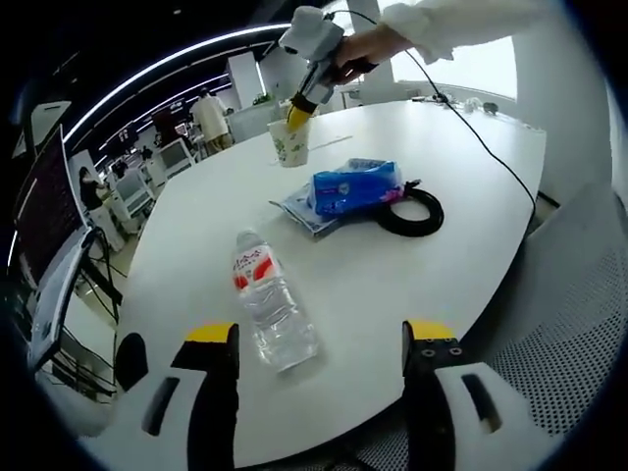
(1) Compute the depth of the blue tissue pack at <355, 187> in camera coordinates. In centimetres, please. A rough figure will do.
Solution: 31 centimetres from the camera.
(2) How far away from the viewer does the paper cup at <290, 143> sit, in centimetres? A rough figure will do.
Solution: 32 centimetres or so.
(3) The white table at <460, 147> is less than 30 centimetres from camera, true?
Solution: No
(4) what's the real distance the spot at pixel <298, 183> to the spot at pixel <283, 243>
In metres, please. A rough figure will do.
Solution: 0.18 metres or so.
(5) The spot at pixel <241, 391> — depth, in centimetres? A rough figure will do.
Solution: The spot at pixel <241, 391> sits about 14 centimetres away.
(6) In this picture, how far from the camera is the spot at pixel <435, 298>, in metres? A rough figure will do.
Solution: I'd say 0.18 metres.
